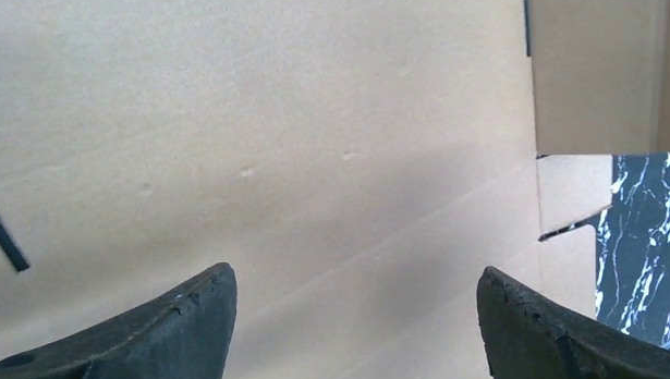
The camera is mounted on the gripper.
The surface at x=589, y=64 appears at a camera distance of 237 mm.
The distance from the camera to the surface at x=379, y=33 is 207 mm.
The distance between the camera and the surface at x=92, y=283 comes out to 170 mm.
Going straight from the surface at x=17, y=168 to the surface at x=379, y=33 covers 144 mm.
The image puts the surface at x=17, y=168 at a depth of 152 mm.
